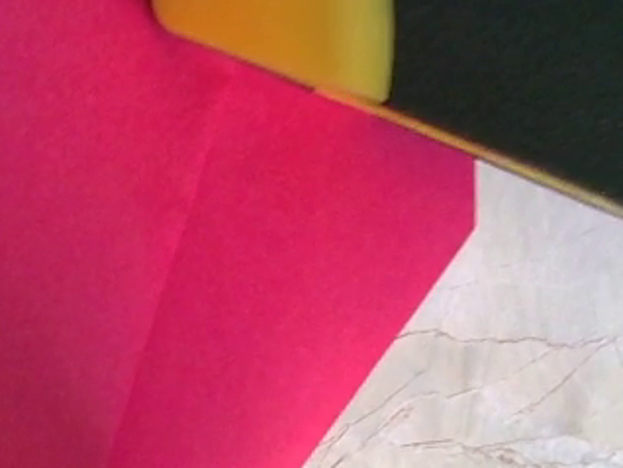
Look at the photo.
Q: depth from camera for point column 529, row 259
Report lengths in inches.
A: 6.9
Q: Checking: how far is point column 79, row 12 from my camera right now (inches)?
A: 3.7
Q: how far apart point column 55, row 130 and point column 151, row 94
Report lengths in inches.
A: 0.6
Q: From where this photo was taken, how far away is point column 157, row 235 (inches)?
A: 4.2
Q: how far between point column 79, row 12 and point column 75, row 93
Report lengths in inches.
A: 0.4
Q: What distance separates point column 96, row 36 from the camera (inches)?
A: 3.8
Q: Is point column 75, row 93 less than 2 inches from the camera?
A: Nope
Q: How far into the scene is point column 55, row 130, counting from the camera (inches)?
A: 3.7
